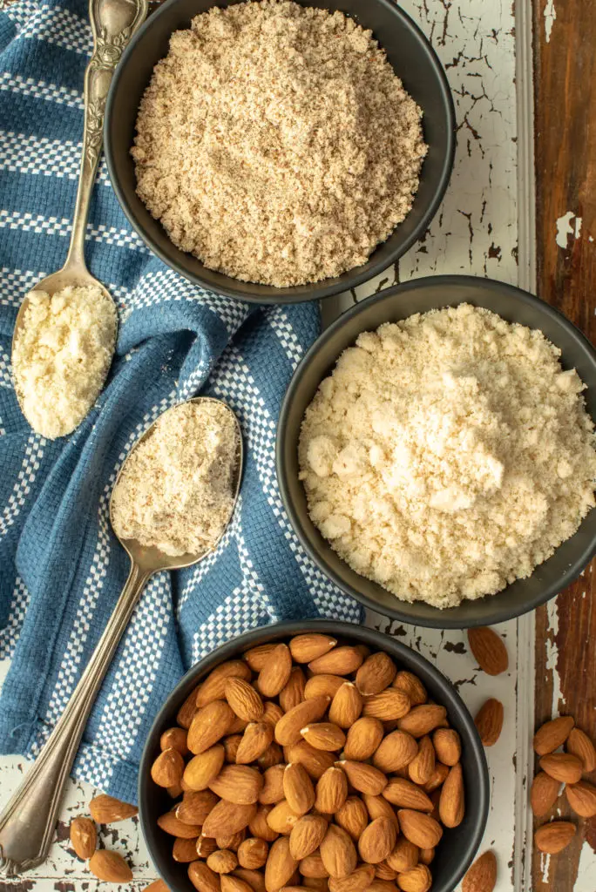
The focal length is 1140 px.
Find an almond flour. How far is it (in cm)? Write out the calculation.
Position in the image: (179, 480)
Edges: (149, 544), (217, 402)
Size in the image = sqrt((217 - 149)^2 + (544 - 402)^2) = 157 px
Real size ≈ 6.6 cm
Distance from the camera = focal length * real size / size in the image = 1140 * 6.6 / 157 = 47.9 cm
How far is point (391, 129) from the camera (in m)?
0.454
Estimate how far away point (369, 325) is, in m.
0.459
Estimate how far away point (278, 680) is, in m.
0.453
